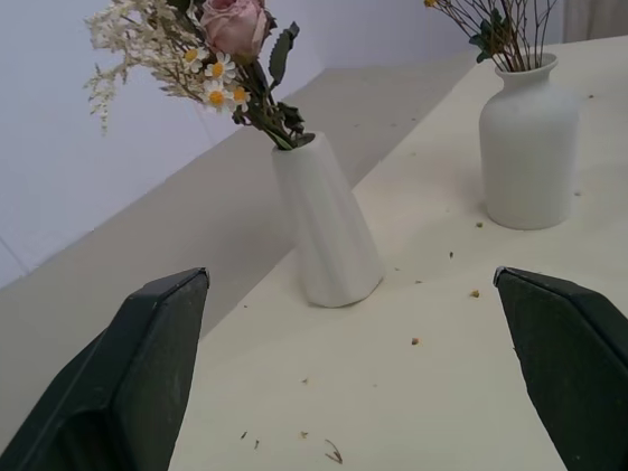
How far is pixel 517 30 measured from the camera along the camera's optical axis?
13.94 inches

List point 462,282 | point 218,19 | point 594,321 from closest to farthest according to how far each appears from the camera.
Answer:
1. point 594,321
2. point 218,19
3. point 462,282

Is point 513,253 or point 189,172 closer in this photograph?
point 513,253

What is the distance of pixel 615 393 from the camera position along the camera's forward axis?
0.213ft

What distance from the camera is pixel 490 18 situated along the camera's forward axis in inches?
13.83

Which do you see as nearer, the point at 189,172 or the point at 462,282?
the point at 462,282

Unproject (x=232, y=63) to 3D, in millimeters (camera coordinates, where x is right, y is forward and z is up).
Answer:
(-51, 277, 108)

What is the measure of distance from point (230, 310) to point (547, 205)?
296 mm

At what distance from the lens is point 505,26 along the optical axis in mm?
350

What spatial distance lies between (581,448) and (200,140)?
83.1cm

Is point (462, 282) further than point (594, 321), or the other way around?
point (462, 282)

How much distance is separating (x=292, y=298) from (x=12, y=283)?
1.411 ft

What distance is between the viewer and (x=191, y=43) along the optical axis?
273 millimetres

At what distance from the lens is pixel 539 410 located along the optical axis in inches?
3.42

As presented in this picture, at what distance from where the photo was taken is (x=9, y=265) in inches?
24.40

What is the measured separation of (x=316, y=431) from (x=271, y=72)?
0.24 meters

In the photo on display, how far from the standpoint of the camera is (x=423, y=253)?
0.40 m

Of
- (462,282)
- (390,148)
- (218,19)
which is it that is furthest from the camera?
(390,148)

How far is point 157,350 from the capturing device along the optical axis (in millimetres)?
71

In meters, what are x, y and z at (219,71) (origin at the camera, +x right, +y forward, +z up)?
(-0.059, 0.276, 0.102)

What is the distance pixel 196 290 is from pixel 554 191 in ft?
1.21

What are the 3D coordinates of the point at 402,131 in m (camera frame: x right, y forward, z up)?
(0.124, 0.626, 0.146)

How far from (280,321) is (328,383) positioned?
0.08 m
